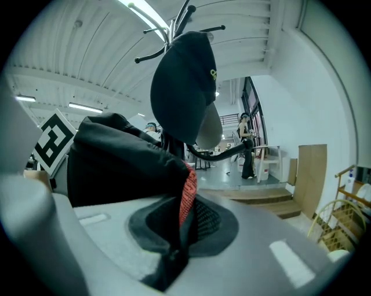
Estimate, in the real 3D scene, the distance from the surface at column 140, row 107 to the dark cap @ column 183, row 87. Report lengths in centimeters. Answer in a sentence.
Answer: The distance is about 341 centimetres.
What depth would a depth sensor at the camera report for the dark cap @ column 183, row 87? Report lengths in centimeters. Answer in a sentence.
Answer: The dark cap @ column 183, row 87 sits about 9 centimetres away.
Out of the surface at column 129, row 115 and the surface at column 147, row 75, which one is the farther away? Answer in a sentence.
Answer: The surface at column 129, row 115 is more distant.
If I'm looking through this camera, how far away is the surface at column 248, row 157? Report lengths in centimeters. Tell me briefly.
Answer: Around 173 centimetres.
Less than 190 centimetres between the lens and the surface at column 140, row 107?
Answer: no
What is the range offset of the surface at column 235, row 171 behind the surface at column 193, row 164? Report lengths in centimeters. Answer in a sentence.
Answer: I'd say 57 centimetres.
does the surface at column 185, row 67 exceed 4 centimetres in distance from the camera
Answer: yes
